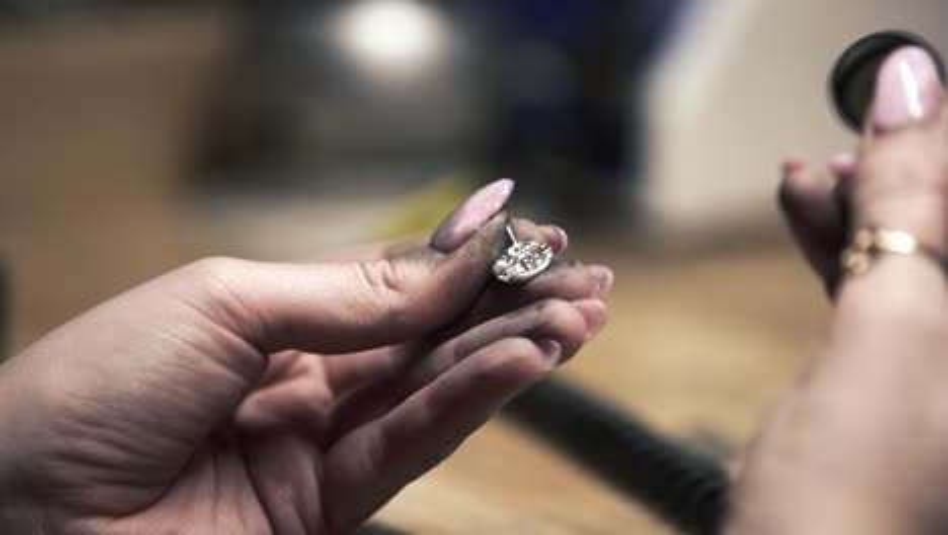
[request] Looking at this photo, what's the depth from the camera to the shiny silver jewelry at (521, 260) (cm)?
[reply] 36.1 centimetres
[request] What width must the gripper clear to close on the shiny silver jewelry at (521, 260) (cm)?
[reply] 1.1 centimetres
